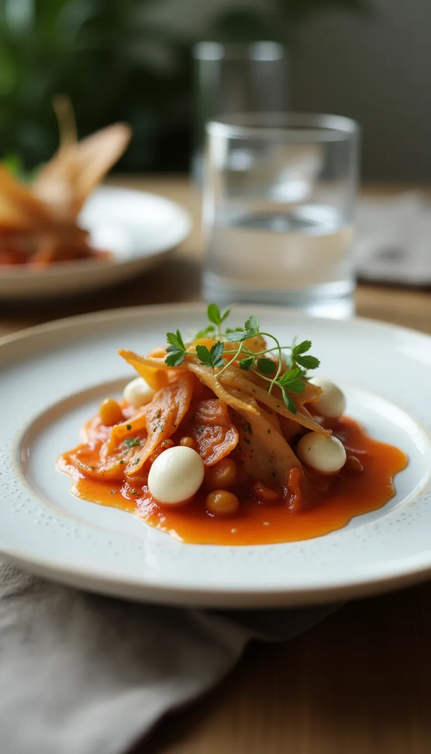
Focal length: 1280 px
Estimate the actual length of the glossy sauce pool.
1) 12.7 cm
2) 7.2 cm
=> 1)
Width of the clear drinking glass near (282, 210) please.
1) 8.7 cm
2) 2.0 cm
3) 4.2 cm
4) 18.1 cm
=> 1)
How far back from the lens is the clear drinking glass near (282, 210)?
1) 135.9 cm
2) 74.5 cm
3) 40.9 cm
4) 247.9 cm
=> 2)
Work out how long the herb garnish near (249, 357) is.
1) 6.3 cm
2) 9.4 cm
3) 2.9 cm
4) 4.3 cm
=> 1)
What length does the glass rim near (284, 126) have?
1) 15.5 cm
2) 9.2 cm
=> 2)
